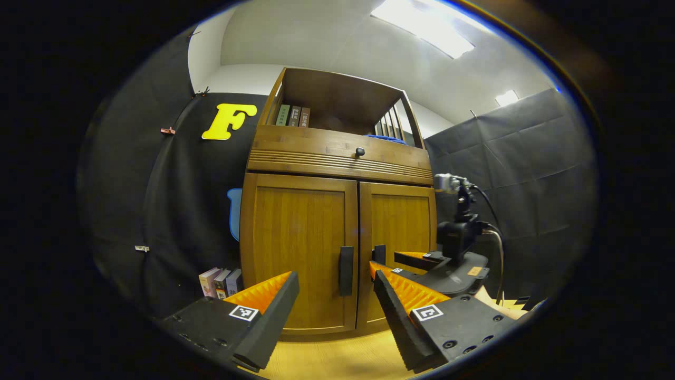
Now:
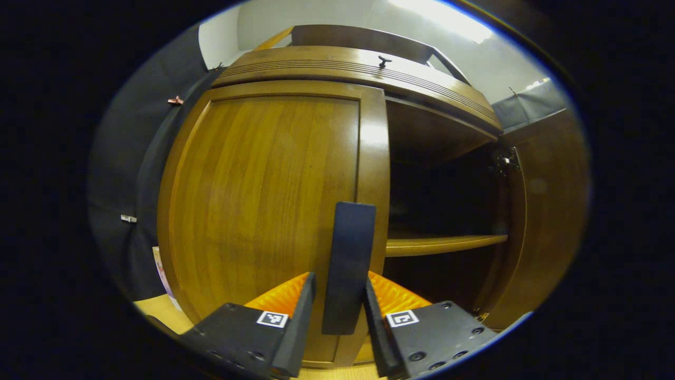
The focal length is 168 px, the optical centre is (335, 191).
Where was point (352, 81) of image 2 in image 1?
[340, 176]
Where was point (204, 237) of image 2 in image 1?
[280, 262]
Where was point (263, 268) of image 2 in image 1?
[311, 269]
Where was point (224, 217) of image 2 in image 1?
[291, 251]
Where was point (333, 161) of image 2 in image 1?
[334, 225]
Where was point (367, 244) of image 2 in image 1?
[350, 256]
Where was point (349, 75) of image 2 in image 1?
[338, 173]
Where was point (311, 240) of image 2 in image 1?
[329, 256]
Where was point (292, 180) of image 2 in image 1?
[319, 234]
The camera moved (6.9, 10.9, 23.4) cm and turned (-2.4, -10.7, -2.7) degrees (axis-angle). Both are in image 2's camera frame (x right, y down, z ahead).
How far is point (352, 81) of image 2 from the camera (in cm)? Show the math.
Match in image 1: (340, 176)
Lens distortion: too large to triangulate
Depth ~ 17.8 cm
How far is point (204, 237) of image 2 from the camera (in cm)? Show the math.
Match in image 1: (280, 262)
Lens distortion: too large to triangulate
Depth ~ 13.0 cm
